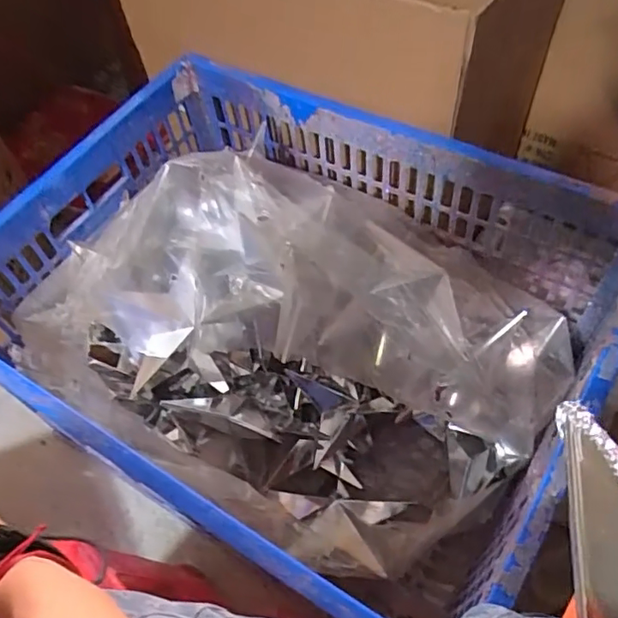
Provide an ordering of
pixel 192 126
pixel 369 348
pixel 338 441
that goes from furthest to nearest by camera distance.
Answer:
pixel 192 126
pixel 338 441
pixel 369 348

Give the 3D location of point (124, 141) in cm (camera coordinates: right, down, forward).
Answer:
(-30.0, -26.6, 96.6)

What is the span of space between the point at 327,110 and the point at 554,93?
0.686m

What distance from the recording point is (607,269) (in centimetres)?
80.4

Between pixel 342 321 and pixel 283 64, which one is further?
pixel 283 64

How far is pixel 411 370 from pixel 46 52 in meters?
1.222

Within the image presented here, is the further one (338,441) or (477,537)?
(338,441)

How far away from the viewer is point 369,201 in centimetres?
95.2

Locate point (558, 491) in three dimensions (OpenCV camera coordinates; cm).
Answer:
(24.1, 17.8, 51.8)

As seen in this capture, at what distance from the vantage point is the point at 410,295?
2.544 ft

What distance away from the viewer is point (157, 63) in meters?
1.169

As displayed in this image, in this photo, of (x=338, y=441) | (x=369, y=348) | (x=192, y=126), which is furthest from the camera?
(x=192, y=126)

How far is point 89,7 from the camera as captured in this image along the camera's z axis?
143.9cm

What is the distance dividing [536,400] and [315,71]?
66.9cm

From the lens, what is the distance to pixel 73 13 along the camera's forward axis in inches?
56.83

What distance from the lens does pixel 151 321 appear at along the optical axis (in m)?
0.819

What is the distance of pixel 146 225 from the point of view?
828 mm

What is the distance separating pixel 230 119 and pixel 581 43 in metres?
0.710

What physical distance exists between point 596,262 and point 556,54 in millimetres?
609

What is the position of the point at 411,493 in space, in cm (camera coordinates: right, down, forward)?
(17.7, 32.0, 92.7)

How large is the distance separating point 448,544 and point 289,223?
0.579 metres

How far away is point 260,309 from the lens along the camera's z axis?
0.842m
